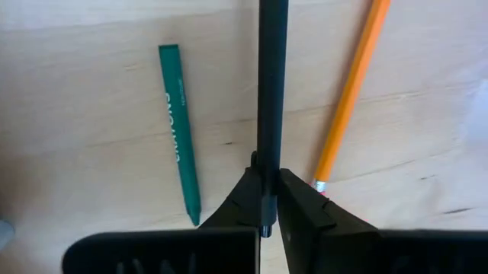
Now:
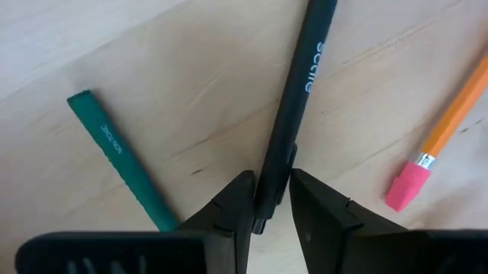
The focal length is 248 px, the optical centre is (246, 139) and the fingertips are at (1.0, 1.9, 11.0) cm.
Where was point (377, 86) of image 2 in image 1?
[379, 124]
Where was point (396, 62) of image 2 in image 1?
[398, 111]
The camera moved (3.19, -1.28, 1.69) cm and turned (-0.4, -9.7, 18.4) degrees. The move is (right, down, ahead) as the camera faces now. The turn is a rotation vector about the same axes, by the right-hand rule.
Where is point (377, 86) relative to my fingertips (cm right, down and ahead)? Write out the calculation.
In image 1: (379, 124)
Lens distortion: small
Without the rotation = (379, 124) rotated by (0.4, 9.7, -18.4) degrees = (425, 67)
Parallax in x = 425 − 377 = 48 px
Pixels from centre = 425 − 246 = 179 px
Depth = (focal length × move right − pixels from centre × move ahead) ÷ parallax = (248 × 3.19 − 179 × 1.69) ÷ 48 = (791.12 − 302.51) ÷ 48 = 488.61 ÷ 48 = 10.2 cm
Right of the camera = (x − centre x) × depth ÷ focal length = (377 − 246) × 10.2 ÷ 248 = 5.4 cm
Down from the camera = (y − centre y) × depth ÷ focal length = (86 − 139) × 10.2 ÷ 248 = -2.2 cm
From the fingertips = (right, down, depth) − fingertips = (5.4, -2.2, 10.2) − (1.0, 1.9, 11.0) = (4.4, -4.1, -0.8) cm
Between the fingers? no
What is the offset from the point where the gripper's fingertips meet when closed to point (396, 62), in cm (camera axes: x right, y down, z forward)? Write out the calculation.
In image 1: (398, 111)
Lens distortion: small
Without the rotation = (398, 111) rotated by (0.4, 9.7, -18.4) degrees = (442, 46)
Parallax in x = 442 − 396 = 46 px
Pixels from centre = 442 − 246 = 196 px
Depth = (focal length × move right − pixels from centre × move ahead) ÷ parallax = (248 × 3.19 − 196 × 1.69) ÷ 46 = (791.12 − 331.24) ÷ 46 = 459.88 ÷ 46 = 10.0 cm
Right of the camera = (x − centre x) × depth ÷ focal length = (396 − 246) × 10.0 ÷ 248 = 6.0 cm
Down from the camera = (y − centre y) × depth ÷ focal length = (62 − 139) × 10.0 ÷ 248 = -3.1 cm
From the fingertips = (right, down, depth) − fingertips = (6.0, -3.1, 10.0) − (1.0, 1.9, 11.0) = (5.0, -5.0, -1.0) cm
Between the fingers? no
